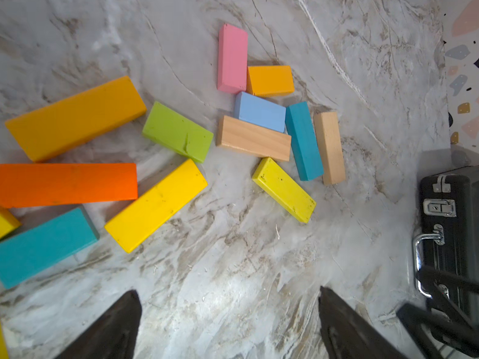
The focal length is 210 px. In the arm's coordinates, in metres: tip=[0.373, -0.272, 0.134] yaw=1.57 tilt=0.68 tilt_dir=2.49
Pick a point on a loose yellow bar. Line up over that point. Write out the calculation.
Loose yellow bar: pixel (156, 205)
Spot straight below the gripper: (175, 243)
Error right in the image ≈ -0.020 m
Error up in the image ≈ 0.037 m
Image right, in the arm's axes = (cos(yaw), sin(yaw)) = (cos(1.57), sin(1.57)) = (0.001, 1.000)
Image up, in the arm's axes = (-sin(yaw), cos(yaw)) = (-1.000, 0.001)
Move = error right × image right + error up × image up = -0.020 × (0.001, 1.000) + 0.037 × (-1.000, 0.001) = (-0.037, -0.020) m
Goal = tip + move = (0.373, -0.272) + (-0.037, -0.020) = (0.336, -0.292) m
Length of the move = √((-0.037)² + (-0.020)²) = 0.042 m
Lined up before moving (within 0.02 m)? 0.042 ≥ 0.02, so no
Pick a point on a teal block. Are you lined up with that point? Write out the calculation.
Teal block: pixel (40, 246)
Spot straight below the gripper: (175, 243)
Error right in the image ≈ -0.099 m
Error up in the image ≈ 0.010 m
Image right, in the arm's axes = (cos(yaw), sin(yaw)) = (cos(1.57), sin(1.57)) = (0.001, 1.000)
Image up, in the arm's axes = (-sin(yaw), cos(yaw)) = (-1.000, 0.001)
Move = error right × image right + error up × image up = -0.099 × (0.001, 1.000) + 0.010 × (-1.000, 0.001) = (-0.010, -0.099) m
Goal = tip + move = (0.373, -0.272) + (-0.010, -0.099) = (0.363, -0.371) m
Length of the move = √((-0.010)² + (-0.099)²) = 0.100 m
Lined up (within 0.02 m)? 0.100 ≥ 0.02, so no
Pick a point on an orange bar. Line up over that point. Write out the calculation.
Orange bar: pixel (65, 184)
Spot straight below the gripper: (175, 243)
Error right in the image ≈ -0.085 m
Error up in the image ≈ 0.053 m
Image right, in the arm's axes = (cos(yaw), sin(yaw)) = (cos(1.57), sin(1.57)) = (0.001, 1.000)
Image up, in the arm's axes = (-sin(yaw), cos(yaw)) = (-1.000, 0.001)
Move = error right × image right + error up × image up = -0.085 × (0.001, 1.000) + 0.053 × (-1.000, 0.001) = (-0.053, -0.085) m
Goal = tip + move = (0.373, -0.272) + (-0.053, -0.085) = (0.320, -0.357) m
Length of the move = √((-0.053)² + (-0.085)²) = 0.100 m
Lined up before moving (within 0.02 m)? 0.100 ≥ 0.02, so no
